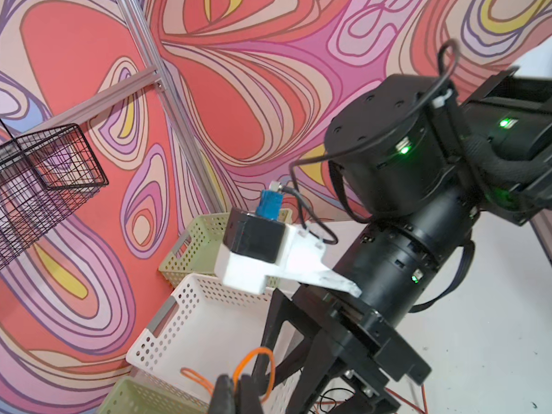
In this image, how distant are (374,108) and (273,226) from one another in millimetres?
94

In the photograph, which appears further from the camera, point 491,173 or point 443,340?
point 443,340

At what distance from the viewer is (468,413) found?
1.381 ft

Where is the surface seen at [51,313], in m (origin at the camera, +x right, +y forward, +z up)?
(-0.399, 0.486, -0.176)

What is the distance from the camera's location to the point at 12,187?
0.451 metres

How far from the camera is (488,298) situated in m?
0.542

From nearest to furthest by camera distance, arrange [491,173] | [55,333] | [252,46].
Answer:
[491,173]
[55,333]
[252,46]

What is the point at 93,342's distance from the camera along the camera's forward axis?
55.2cm

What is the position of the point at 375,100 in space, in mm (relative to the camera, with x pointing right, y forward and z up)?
(62, 213, 64)

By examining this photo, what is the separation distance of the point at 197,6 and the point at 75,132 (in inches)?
14.43

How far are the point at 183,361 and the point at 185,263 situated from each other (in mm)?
263

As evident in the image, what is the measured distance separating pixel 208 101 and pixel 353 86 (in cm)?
34.7

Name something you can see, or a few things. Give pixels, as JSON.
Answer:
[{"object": "orange cable", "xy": [252, 354]}]

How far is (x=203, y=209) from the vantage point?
3.025ft

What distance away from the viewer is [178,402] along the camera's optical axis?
0.431 meters

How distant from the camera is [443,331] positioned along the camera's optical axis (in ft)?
1.688

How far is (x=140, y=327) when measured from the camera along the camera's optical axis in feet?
2.160

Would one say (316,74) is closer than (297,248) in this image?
No
